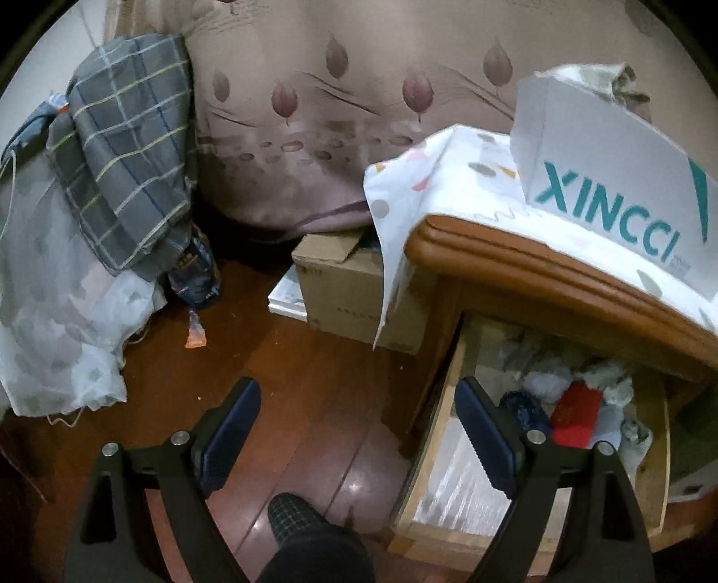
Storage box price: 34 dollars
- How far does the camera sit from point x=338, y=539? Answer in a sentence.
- Relative to the camera, point x=338, y=539 sits at a depth of 0.277 meters.
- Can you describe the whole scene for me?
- A wooden table with a pulled-out drawer stands on a dark wooden floor, with a printed white cloth and a white box on top. Behind it hangs a leaf-patterned curtain, and a cardboard box sits on the floor nearby. Checked and pale fabrics hang on the left, and two dark gripper arms and a slippered foot show at the bottom.
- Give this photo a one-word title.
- Bedroom
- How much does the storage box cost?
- The storage box costs 34 dollars.
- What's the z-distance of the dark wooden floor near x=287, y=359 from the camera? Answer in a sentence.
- From the look of it, the dark wooden floor near x=287, y=359 is 0.654 meters from the camera.
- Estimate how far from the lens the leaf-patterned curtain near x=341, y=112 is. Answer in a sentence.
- The camera is separated from the leaf-patterned curtain near x=341, y=112 by 0.443 meters.
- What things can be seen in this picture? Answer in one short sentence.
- There is a curtain, a checked cloth, a cardboard box, a wooden table with an open drawer, a white box and a slipper.
